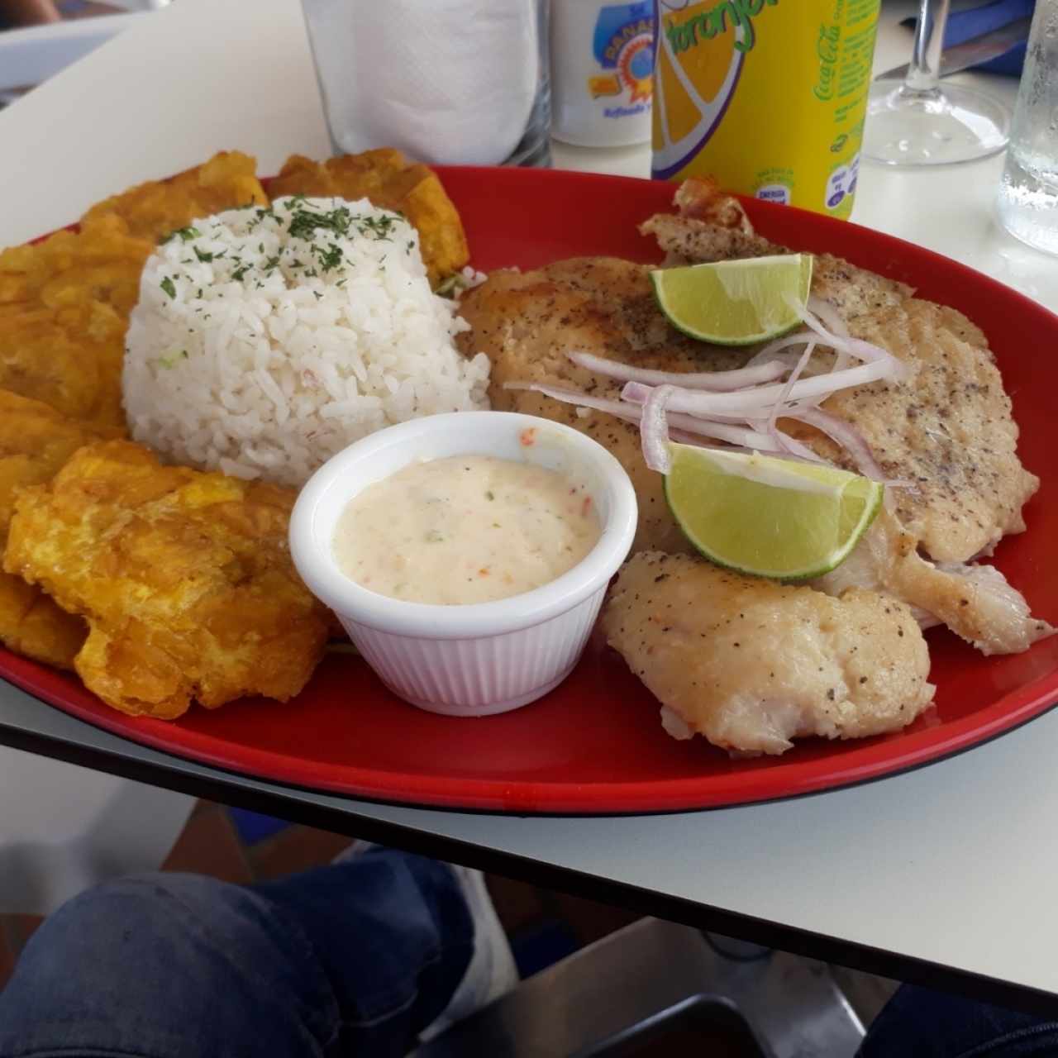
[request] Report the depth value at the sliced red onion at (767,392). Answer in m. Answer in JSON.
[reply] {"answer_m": 0.408}
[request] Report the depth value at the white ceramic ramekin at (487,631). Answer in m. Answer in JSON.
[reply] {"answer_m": 0.346}
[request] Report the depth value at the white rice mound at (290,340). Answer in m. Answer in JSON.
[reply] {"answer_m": 0.418}
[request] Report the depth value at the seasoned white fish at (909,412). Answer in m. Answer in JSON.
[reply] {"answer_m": 0.405}
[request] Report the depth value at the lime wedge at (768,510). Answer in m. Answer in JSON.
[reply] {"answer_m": 0.361}
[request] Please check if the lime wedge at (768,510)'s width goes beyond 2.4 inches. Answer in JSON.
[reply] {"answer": false}
